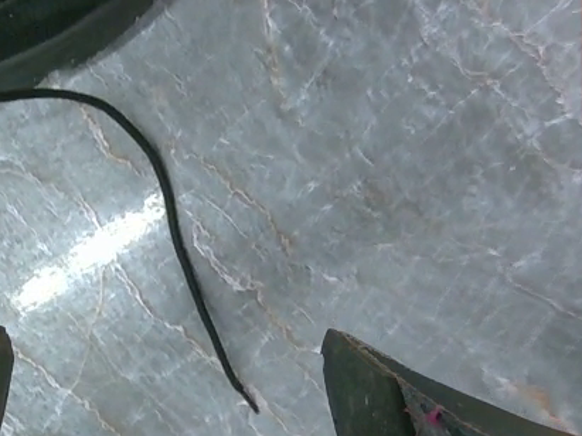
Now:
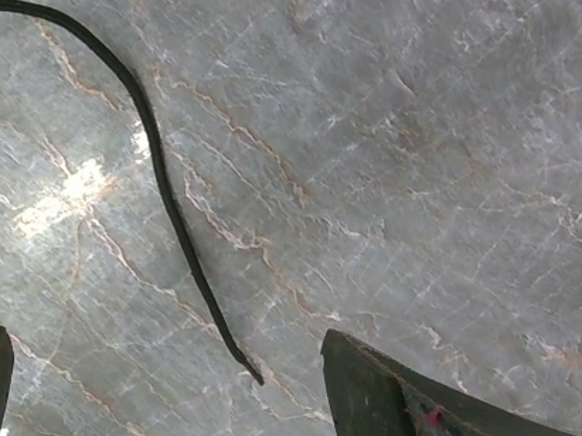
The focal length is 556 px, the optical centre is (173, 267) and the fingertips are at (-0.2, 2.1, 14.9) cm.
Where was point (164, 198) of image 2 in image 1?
[176, 247]
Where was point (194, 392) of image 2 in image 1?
[198, 421]
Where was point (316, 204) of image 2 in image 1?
[300, 253]
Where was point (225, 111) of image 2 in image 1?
[226, 177]
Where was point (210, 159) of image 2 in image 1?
[214, 215]
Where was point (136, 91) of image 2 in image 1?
[156, 160]
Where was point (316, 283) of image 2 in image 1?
[302, 321]
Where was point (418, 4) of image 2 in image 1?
[373, 99]
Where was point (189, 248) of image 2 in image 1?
[195, 289]
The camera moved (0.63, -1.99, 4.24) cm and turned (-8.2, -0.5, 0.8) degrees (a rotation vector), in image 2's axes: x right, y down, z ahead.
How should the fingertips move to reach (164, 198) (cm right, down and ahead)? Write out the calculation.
In image 1: (176, 247)
Lens distortion: small
Without the rotation = (176, 247) rotated by (8.2, 0.5, -0.8) degrees = (180, 166)
Disparity in y = 166 − 198 = -32 px
Pixels from centre = 166 − 267 = -101 px
Depth = (focal length × move down − pixels from centre × move ahead) / disparity = (556 × (-1.99) − (-101) × 4.24) / (-32) = (-1106.44 − (-428.24)) / (-32) = -678.2 / (-32) = 21.2 cm
Right of the camera = (x − centre x) × depth / focal length = (164 − 173) × 21.2 / 556 = -0.3 cm
Down from the camera = (y − centre y) × depth / focal length = (198 − 267) × 21.2 / 556 = -2.6 cm
From the fingertips = (right, down, depth) − fingertips = (-0.3, -2.6, 21.2) − (-0.2, 2.1, 14.9) = (-0.1, -4.7, 6.3) cm
If I closed now, would that point be between the fingertips? no
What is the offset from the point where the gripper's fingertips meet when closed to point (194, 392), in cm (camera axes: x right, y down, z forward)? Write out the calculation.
In image 1: (198, 421)
Lens distortion: small
Without the rotation = (198, 421) rotated by (8.2, 0.5, -0.8) degrees = (204, 338)
Disparity in y = 338 − 392 = -54 px
Pixels from centre = 338 − 267 = 71 px
Depth = (focal length × move down − pixels from centre × move ahead) / disparity = (556 × (-1.99) − 71 × 4.24) / (-54) = (-1106.44 − 301.04) / (-54) = -1407.48 / (-54) = 26.1 cm
Right of the camera = (x − centre x) × depth / focal length = (194 − 173) × 26.1 / 556 = 1.0 cm
Down from the camera = (y − centre y) × depth / focal length = (392 − 267) × 26.1 / 556 = 5.9 cm
From the fingertips = (right, down, depth) − fingertips = (1.0, 5.9, 26.1) − (-0.2, 2.1, 14.9) = (1.2, 3.8, 11.2) cm
If I closed now, would that point be between the fingertips? no
